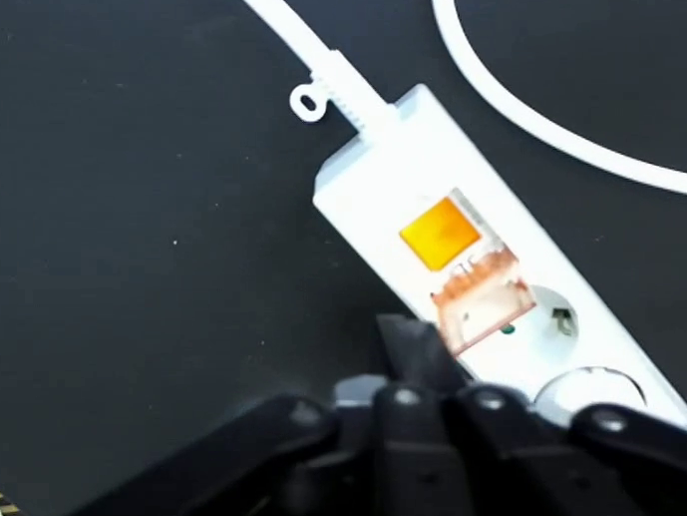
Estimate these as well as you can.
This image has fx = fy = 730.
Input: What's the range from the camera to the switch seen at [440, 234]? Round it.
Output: 25 cm
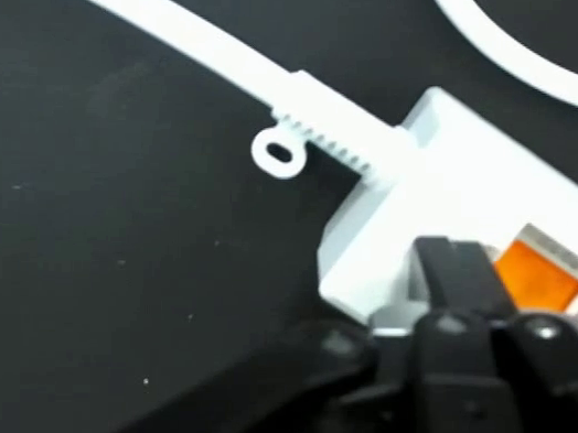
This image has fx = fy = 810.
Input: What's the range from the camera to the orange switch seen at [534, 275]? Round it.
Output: 18 cm
